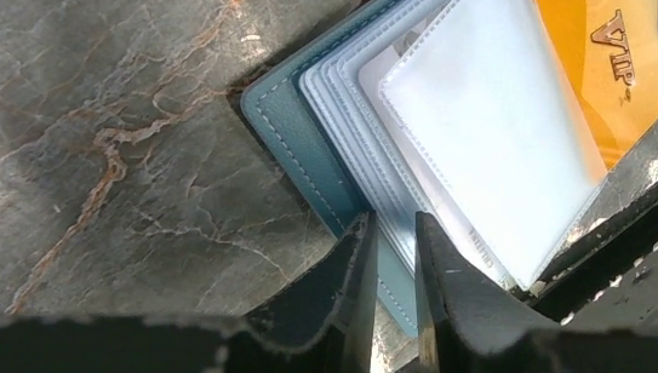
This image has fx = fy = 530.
Prompt: So how far away from us is the spot at (355, 188) in this picture?
(A) 4.0 inches (B) 5.6 inches
Response: B

Prompt: Looking at this photo, is the spot at (324, 205) or the spot at (114, 93) farther from where the picture was taken?
(A) the spot at (324, 205) (B) the spot at (114, 93)
Response: A

Prompt: Which object, the holder located at (297, 128) or the spot at (503, 194), has more distance to the camera?
(A) the spot at (503, 194) (B) the holder located at (297, 128)
Response: A

Prompt: Work out how far the orange card located at (594, 38) is from the camera's viewpoint.
(A) 6.0 inches (B) 3.6 inches
Response: A

Prompt: Tell which is farther away: the spot at (119, 7) or the spot at (372, 104).
(A) the spot at (119, 7) (B) the spot at (372, 104)
Response: B

